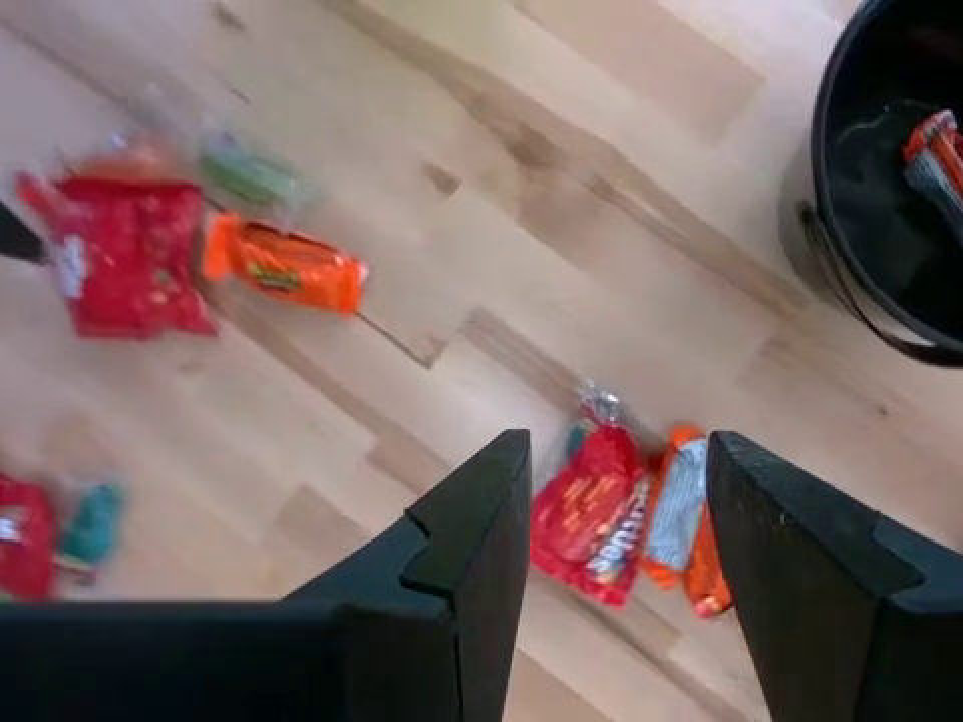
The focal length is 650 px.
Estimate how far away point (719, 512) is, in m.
0.10
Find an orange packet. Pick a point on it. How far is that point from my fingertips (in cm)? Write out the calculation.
Where the fingertips would meet: at (637, 467), depth ≈ 10.9 cm
Orange packet: at (289, 263), depth ≈ 32.1 cm
Forward = object depth − fingertip depth = 32.1 − 10.9 = 21.2 cm
Right of the fingertips ≈ -15.1 cm
Down from the fingertips ≈ -6.4 cm
Distance = √(forward² + right² + down²) = √(21.2² + (-15.1)² + (-6.4)²) = 26.8 cm
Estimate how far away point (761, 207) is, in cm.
32.4
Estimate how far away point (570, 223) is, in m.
0.33
